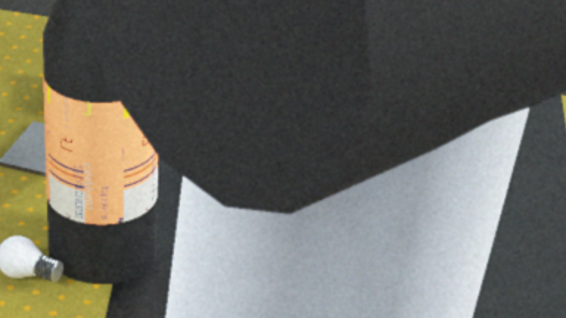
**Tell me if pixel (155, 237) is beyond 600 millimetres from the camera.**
Yes

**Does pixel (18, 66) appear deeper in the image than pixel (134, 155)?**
Yes

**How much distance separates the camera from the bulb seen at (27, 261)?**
Approx. 949 millimetres

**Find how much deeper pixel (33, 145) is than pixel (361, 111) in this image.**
Approx. 732 millimetres

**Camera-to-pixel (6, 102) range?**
Approx. 1115 millimetres

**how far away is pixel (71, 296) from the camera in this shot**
Approx. 952 millimetres

